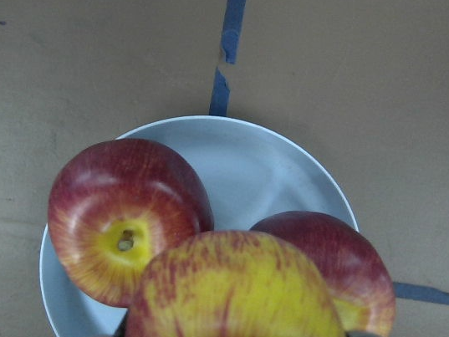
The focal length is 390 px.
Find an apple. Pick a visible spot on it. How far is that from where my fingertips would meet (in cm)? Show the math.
Where the fingertips would meet: at (222, 308), depth: about 16.0 cm
Apple: at (128, 198), depth: about 15.9 cm
Forward = object depth - fingertip depth = 15.9 - 16.0 = -0.1 cm
Right of the fingertips: about -3.9 cm
Down from the fingertips: about -4.6 cm
Distance = sqrt(forward^2 + right^2 + down^2) = sqrt((-0.1)^2 + (-3.9)^2 + (-4.6)^2) = 6.0 cm
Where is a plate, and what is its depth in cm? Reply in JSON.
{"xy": [256, 175], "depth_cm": 22.4}
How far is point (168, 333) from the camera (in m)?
0.101
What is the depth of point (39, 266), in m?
0.218
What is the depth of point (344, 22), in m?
0.215
